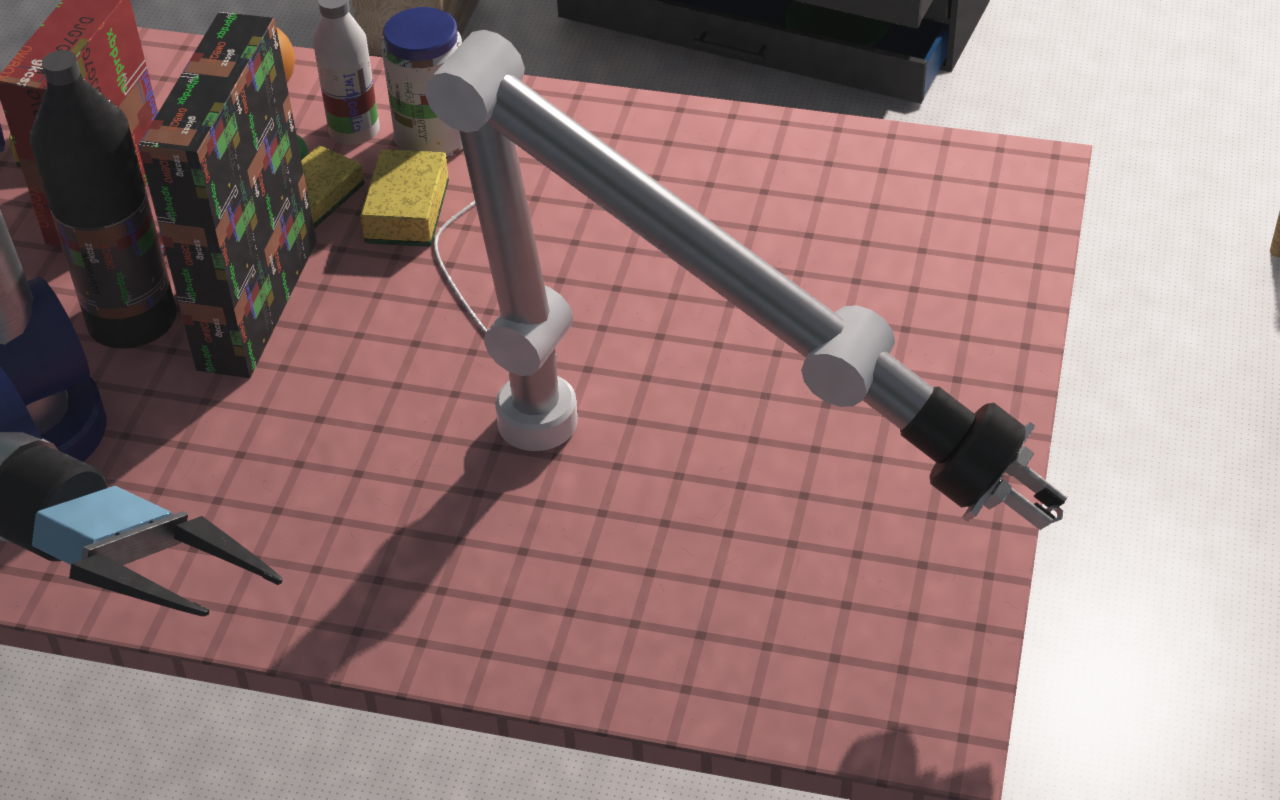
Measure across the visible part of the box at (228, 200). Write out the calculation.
Real size ≈ 30.6 cm
Endpoints: (199, 43), (258, 361)
Size in the image = √((258 - 199)² + (361 - 43)²) = 323 px
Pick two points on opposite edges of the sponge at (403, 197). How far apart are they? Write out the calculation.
Real size ≈ 7.7 cm
Endpoints: (366, 195), (443, 200)
Size in the image = √((443 - 366)² + (200 - 195)²) = 77 px
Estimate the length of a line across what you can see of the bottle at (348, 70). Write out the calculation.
Real size ≈ 5.3 cm
Endpoints: (319, 75), (370, 67)
Size in the image = √((370 - 319)² + (75 - 67)²) = 52 px
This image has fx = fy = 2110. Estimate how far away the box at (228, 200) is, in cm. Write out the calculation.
Depth = focal length · real size / size in the image = 2110 · 30.6 / 323 = 199.9 cm
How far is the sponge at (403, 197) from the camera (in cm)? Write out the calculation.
Depth = focal length · real size / size in the image = 2110 · 7.7 / 77 = 211.0 cm
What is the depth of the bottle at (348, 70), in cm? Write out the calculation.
Depth = focal length · real size / size in the image = 2110 · 5.3 / 52 = 215.1 cm
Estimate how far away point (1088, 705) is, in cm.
274.0
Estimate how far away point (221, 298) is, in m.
1.928
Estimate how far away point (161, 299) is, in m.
2.023
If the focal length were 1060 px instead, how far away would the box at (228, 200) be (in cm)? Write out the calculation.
Depth = focal length · real size / size in the image = 1060 · 30.6 / 323 = 100.4 cm
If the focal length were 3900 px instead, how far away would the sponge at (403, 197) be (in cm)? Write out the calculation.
Depth = focal length · real size / size in the image = 3900 · 7.7 / 77 = 390.0 cm
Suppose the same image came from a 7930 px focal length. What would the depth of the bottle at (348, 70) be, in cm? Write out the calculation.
Depth = focal length · real size / size in the image = 7930 · 5.3 / 52 = 808.2 cm
